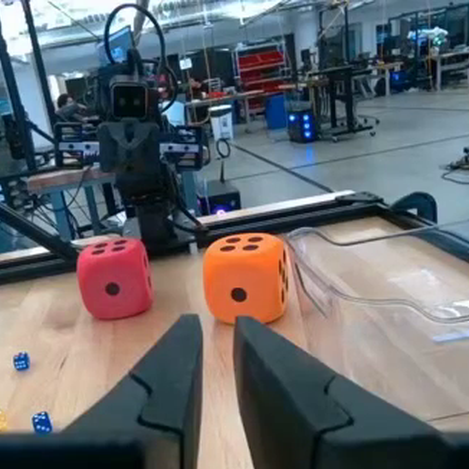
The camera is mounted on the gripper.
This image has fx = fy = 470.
> the move, not forward, that aims the claw at the blue die seen at column 22, row 358?
a. right: 17.9 centimeters / up: 22.3 centimeters
b. left: 17.9 centimeters / up: 22.3 centimeters
c. right: 17.9 centimeters / down: 22.3 centimeters
d. left: 17.9 centimeters / down: 22.3 centimeters
d
> How much farther forward along the gripper's pointing direction is the blue die seen at column 22, row 358 than the fingertips?
a. 33.8 centimeters
b. 17.6 centimeters
a
